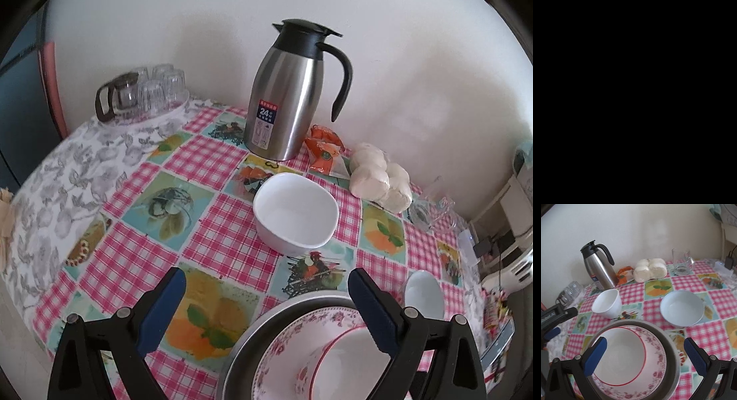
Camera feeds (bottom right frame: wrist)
Operator: checking depth order, the metal plate @ (671, 359) or the wider pale bowl @ (682, 308) nearer the camera?
Robot: The metal plate.
Operator: Could you check if the floral plate @ (658, 356) is closer to the camera than 7 cm? Return a boolean.
Robot: False
Operator: Tell which is farther away: point (591, 309) or point (706, 288).
Robot: Point (591, 309).
Operator: Range to point (710, 350) (cm)?
Robot: 15.4 cm.
Operator: How far is point (683, 259) from me, looking through this camera (cm)?
Robot: 32.4 cm.
Operator: is the camera less than 30 cm away from point (682, 290)
Return a boolean.
Robot: True
Operator: how far away is point (691, 381) from the metal plate @ (671, 359)
Measure in cm.
Robot: 8.9 cm.
